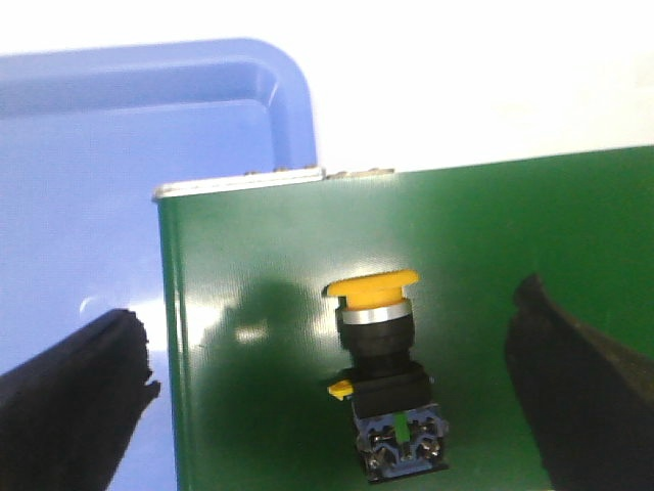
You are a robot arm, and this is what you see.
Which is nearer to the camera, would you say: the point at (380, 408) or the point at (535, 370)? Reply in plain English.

Pretty sure it's the point at (535, 370).

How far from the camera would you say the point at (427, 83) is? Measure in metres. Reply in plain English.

0.31 m, roughly.

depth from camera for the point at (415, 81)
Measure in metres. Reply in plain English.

0.31 m from the camera.

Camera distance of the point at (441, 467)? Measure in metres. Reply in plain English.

Close to 0.20 m.

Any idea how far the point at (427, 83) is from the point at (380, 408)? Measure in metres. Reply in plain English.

Estimated: 0.20 m.

